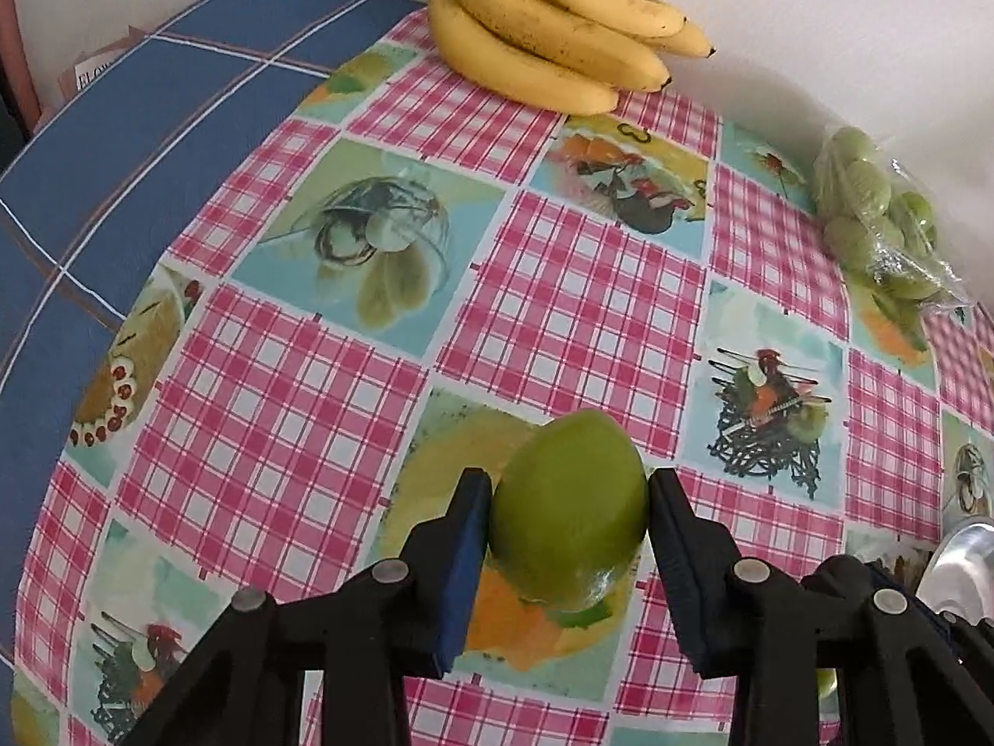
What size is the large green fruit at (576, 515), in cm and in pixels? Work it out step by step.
Real size ~ 3.8 cm
Edge pixels: (512, 456), (629, 564)
Size in pixels = sqrt((629 - 512)**2 + (564 - 456)**2) = 159 px
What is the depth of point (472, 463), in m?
0.197
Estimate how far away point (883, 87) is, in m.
0.305
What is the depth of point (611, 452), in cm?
11.4
